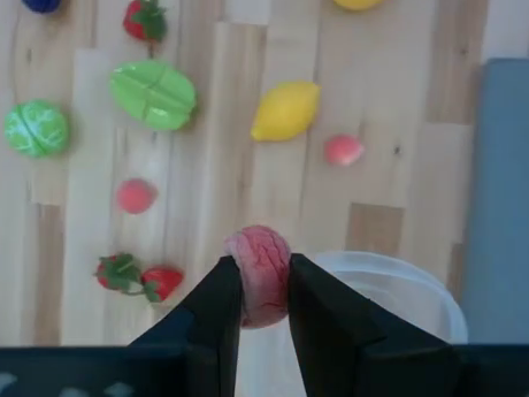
If the picture stays fixed, which way must the frame move to put the red strawberry at pixel (162, 277) in the centre, left or right?
(a) left
(b) right
Answer: (a) left
Would moving the gripper rightward in the image take it from the lemon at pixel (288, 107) toward the red strawberry at pixel (162, 277)?
(a) no
(b) yes
Answer: (a) no
If the items were numbered upward starting from the bottom of the picture, which of the red strawberry at pixel (162, 277) or the lemon gets the larger number?
(a) the lemon
(b) the red strawberry
Answer: (a) the lemon
